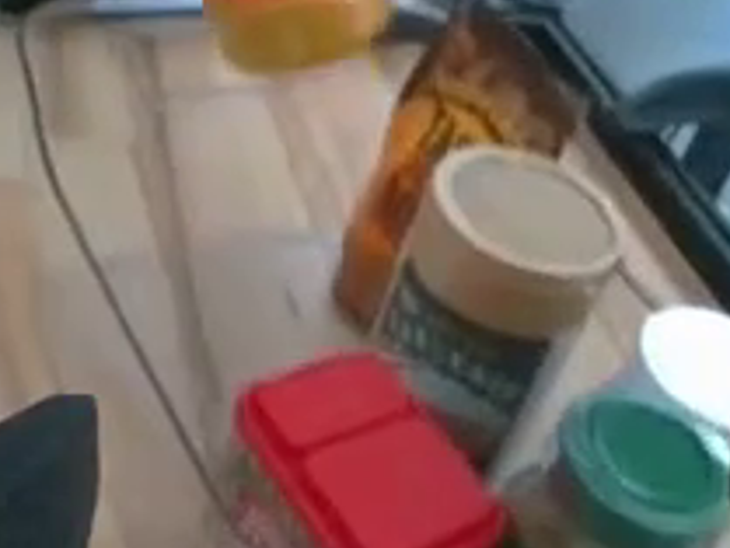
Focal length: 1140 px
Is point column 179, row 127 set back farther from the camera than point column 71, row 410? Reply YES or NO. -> YES
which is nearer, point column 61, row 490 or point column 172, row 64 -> point column 61, row 490
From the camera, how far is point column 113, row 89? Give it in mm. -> 525
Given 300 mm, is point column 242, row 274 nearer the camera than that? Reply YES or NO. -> NO
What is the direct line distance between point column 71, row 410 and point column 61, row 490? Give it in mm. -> 9
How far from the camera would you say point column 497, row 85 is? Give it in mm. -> 390
